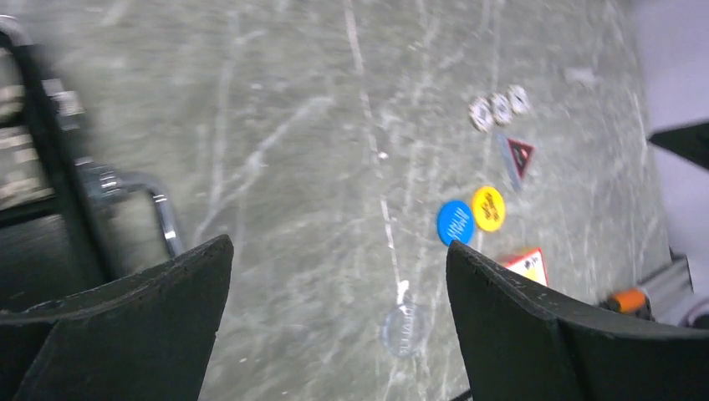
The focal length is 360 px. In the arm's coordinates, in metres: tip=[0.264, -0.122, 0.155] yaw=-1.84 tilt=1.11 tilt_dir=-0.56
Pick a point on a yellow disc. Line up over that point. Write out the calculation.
Yellow disc: at (488, 202)
Going straight down, the gripper lands at: (249, 248)
Offset right in the picture: about 0.259 m
Offset up in the picture: about 0.056 m
Picture right, in the arm's axes = (cos(yaw), sin(yaw)) = (cos(-1.84), sin(-1.84)) = (-0.266, -0.964)
Picture up, in the arm's axes = (-sin(yaw), cos(yaw)) = (0.964, -0.266)
Move = offset right * picture right + offset up * picture up = 0.259 * (-0.266, -0.964) + 0.056 * (0.964, -0.266) = (-0.015, -0.265) m
Goal = tip + move = (0.264, -0.122) + (-0.015, -0.265) = (0.249, -0.387) m
Length of the move = sqrt((-0.015)^2 + (-0.265)^2) = 0.265 m
Already lined up (within 0.02 m)? 0.265 >= 0.02, so no
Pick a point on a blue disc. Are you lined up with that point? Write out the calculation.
Blue disc: at (456, 221)
Going straight down, the gripper lands at: (249, 248)
Offset right in the picture: about 0.210 m
Offset up in the picture: about 0.032 m
Picture right, in the arm's axes = (cos(yaw), sin(yaw)) = (cos(-1.84), sin(-1.84)) = (-0.266, -0.964)
Picture up, in the arm's axes = (-sin(yaw), cos(yaw)) = (0.964, -0.266)
Move = offset right * picture right + offset up * picture up = 0.210 * (-0.266, -0.964) + 0.032 * (0.964, -0.266) = (-0.025, -0.211) m
Goal = tip + move = (0.264, -0.122) + (-0.025, -0.211) = (0.239, -0.333) m
Length of the move = sqrt((-0.025)^2 + (-0.211)^2) = 0.212 m
Lined up (within 0.02 m)? 0.212 >= 0.02, so no
